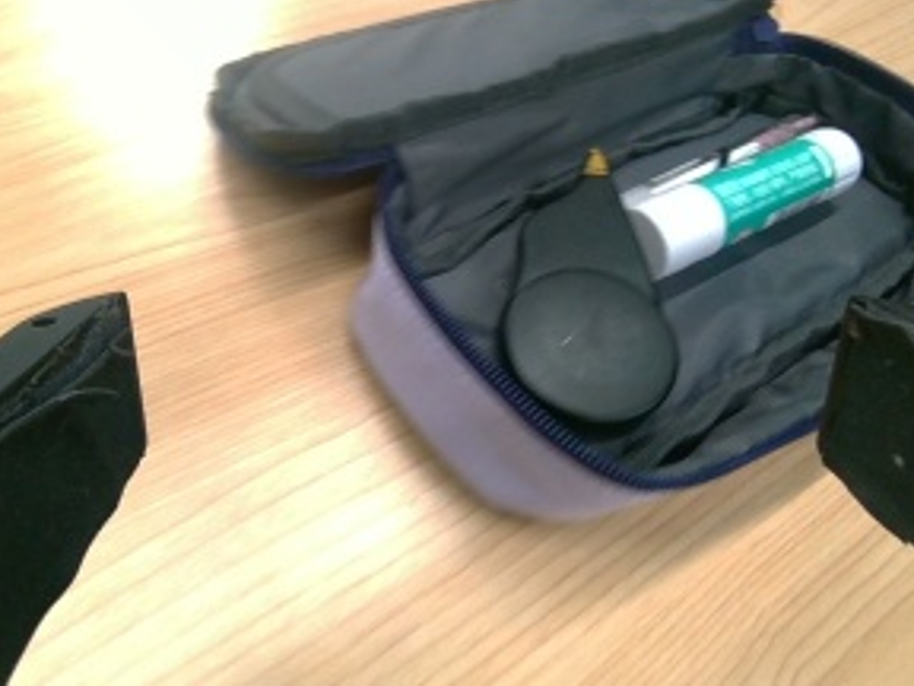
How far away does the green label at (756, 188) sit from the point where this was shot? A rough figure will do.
9 in

